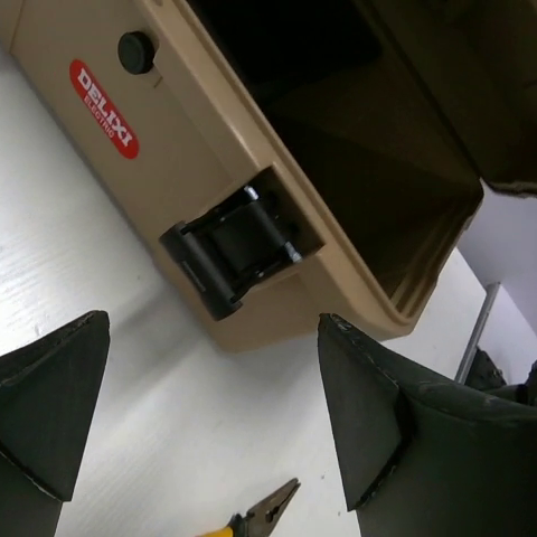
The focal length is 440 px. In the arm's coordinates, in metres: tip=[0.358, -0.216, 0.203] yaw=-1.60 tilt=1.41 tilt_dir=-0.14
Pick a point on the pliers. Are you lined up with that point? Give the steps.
Pliers: pixel (261, 519)
Where the gripper would land if lowered straight down: (55, 409)
Error right in the image ~ 0.167 m
Error up in the image ~ -0.065 m
Image right, in the arm's axes = (cos(yaw), sin(yaw)) = (cos(-1.60), sin(-1.60)) = (-0.029, -1.000)
Image up, in the arm's axes = (-sin(yaw), cos(yaw)) = (1.000, -0.029)
Move = error right * image right + error up * image up = 0.167 * (-0.029, -1.000) + (-0.065) * (1.000, -0.029) = (-0.070, -0.165) m
Goal = tip + move = (0.358, -0.216) + (-0.070, -0.165) = (0.288, -0.381) m
Distance to move = sqrt((-0.070)**2 + (-0.165)**2) = 0.179 m
Lined up (within 0.02 m)? 0.179 >= 0.02, so no
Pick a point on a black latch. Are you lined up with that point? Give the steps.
Black latch: pixel (231, 248)
Where the gripper would land if lowered straight down: (55, 409)
Error right in the image ~ 0.029 m
Error up in the image ~ 0.054 m
Image right, in the arm's axes = (cos(yaw), sin(yaw)) = (cos(-1.60), sin(-1.60)) = (-0.029, -1.000)
Image up, in the arm's axes = (-sin(yaw), cos(yaw)) = (1.000, -0.029)
Move = error right * image right + error up * image up = 0.029 * (-0.029, -1.000) + 0.054 * (1.000, -0.029) = (0.053, -0.031) m
Goal = tip + move = (0.358, -0.216) + (0.053, -0.031) = (0.411, -0.247) m
Distance to move = sqrt(0.053**2 + (-0.031)**2) = 0.061 m
Lined up (within 0.02 m)? 0.061 >= 0.02, so no
